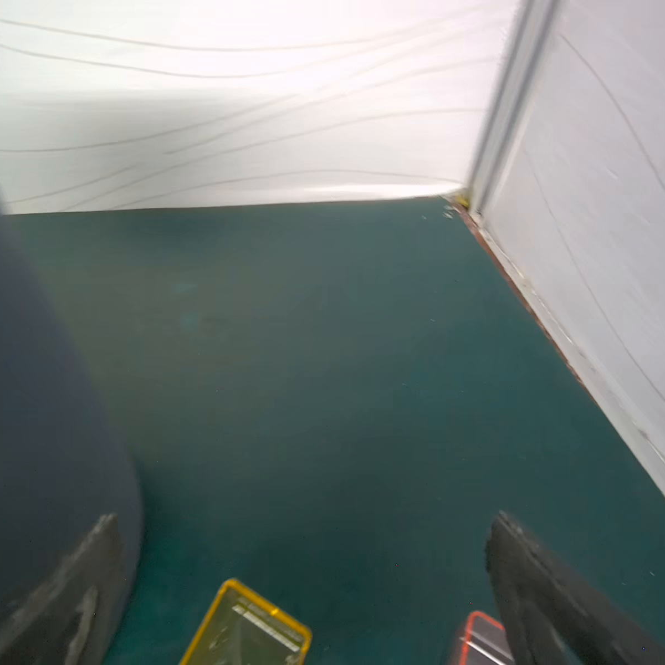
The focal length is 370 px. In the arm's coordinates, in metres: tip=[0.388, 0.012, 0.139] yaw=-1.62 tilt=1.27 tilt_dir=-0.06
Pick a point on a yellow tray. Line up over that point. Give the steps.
Yellow tray: pixel (249, 628)
Going straight down, the gripper lands at: (297, 625)
Error right in the image: about -0.022 m
Error up in the image: about -0.001 m
Image right, in the arm's axes = (cos(yaw), sin(yaw)) = (cos(-1.62), sin(-1.62)) = (-0.049, -0.999)
Image up, in the arm's axes = (-sin(yaw), cos(yaw)) = (0.999, -0.049)
Move = error right * image right + error up * image up = -0.022 * (-0.049, -0.999) + (-0.001) * (0.999, -0.049) = (0.000, 0.022) m
Goal = tip + move = (0.388, 0.012) + (0.000, 0.022) = (0.388, 0.034) m
Distance to move = sqrt(0.000^2 + 0.022^2) = 0.022 m
Lined up already (within 0.02 m)? 0.022 >= 0.02, so no
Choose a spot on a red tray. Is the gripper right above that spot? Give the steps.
Red tray: pixel (476, 632)
Going straight down, the gripper lands at: (297, 625)
Error right in the image: about 0.085 m
Error up in the image: about 0.000 m
Image right, in the arm's axes = (cos(yaw), sin(yaw)) = (cos(-1.62), sin(-1.62)) = (-0.049, -0.999)
Image up, in the arm's axes = (-sin(yaw), cos(yaw)) = (0.999, -0.049)
Move = error right * image right + error up * image up = 0.085 * (-0.049, -0.999) + 0.000 * (0.999, -0.049) = (-0.004, -0.085) m
Goal = tip + move = (0.388, 0.012) + (-0.004, -0.085) = (0.384, -0.073) m
Distance to move = sqrt((-0.004)^2 + (-0.085)^2) = 0.085 m
Lined up (within 0.02 m)? 0.085 >= 0.02, so no
